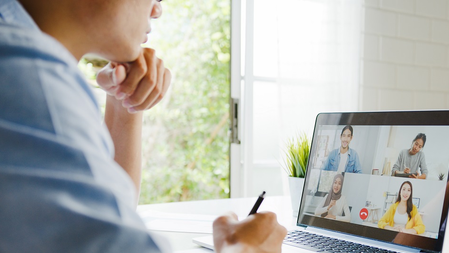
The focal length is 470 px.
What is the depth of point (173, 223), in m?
1.126
